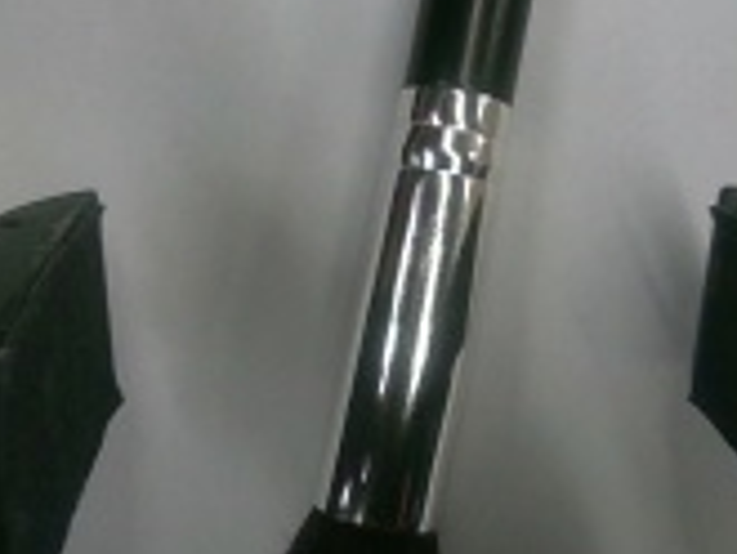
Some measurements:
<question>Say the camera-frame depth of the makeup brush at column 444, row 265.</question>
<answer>About 4.1 inches from the camera.</answer>
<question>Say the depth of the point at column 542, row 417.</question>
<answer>About 4.5 inches from the camera.</answer>
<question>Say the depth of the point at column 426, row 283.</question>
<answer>About 4.1 inches from the camera.</answer>
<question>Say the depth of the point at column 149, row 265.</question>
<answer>About 4.5 inches from the camera.</answer>
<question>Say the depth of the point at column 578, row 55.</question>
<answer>About 4.5 inches from the camera.</answer>
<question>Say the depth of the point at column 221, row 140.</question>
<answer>About 4.5 inches from the camera.</answer>
